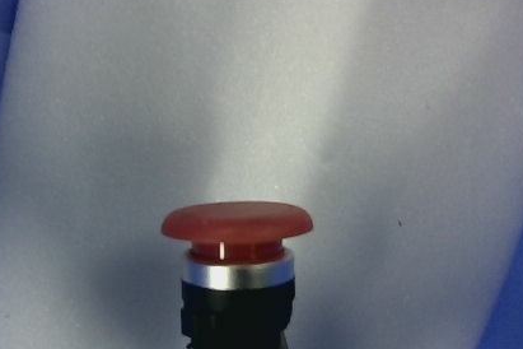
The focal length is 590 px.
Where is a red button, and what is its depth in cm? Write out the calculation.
Location: (228, 232)
Opposite edges: (162, 233), (306, 233)
Apparent span = 306 - 162 = 144 px
Physical span ≈ 3.9 cm
Distance from the camera = focal length * physical span / apparent span = 590 * 3.9 / 144 = 16.0 cm
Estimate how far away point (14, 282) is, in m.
0.190
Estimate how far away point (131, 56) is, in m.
0.179
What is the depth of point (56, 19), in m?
0.176
